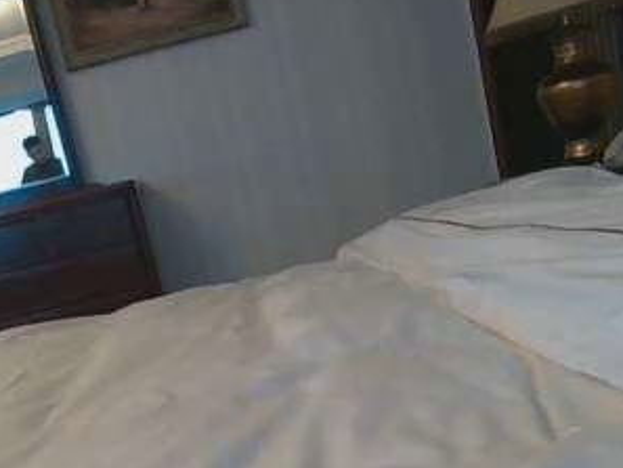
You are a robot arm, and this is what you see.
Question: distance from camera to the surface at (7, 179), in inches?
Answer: About 136.7 inches

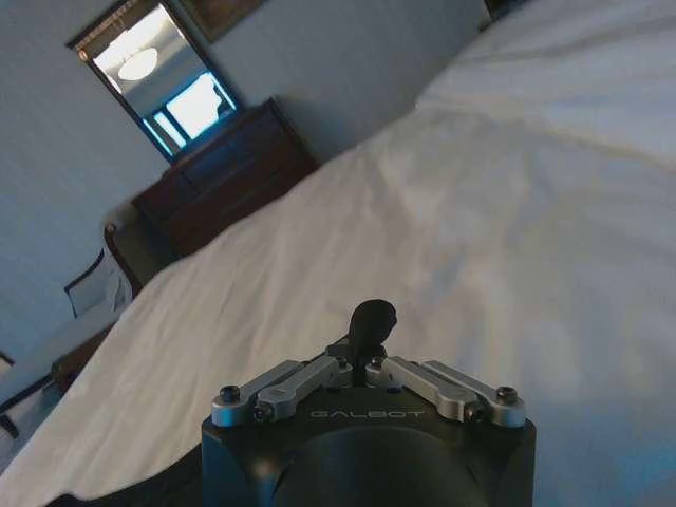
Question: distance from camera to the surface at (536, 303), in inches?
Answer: About 13.3 inches

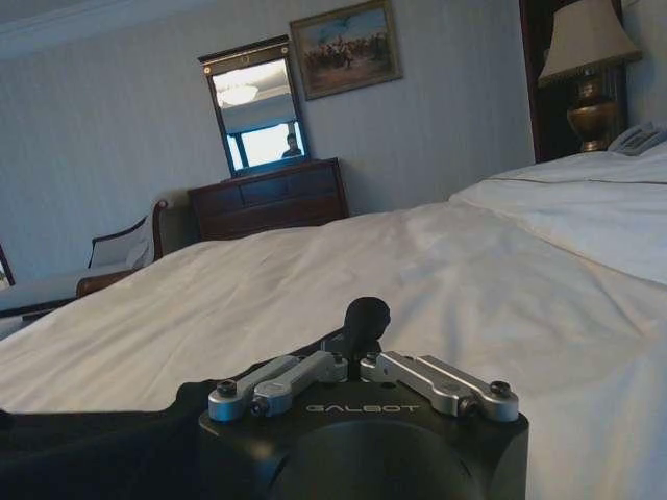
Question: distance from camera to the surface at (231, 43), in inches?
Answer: About 129.0 inches

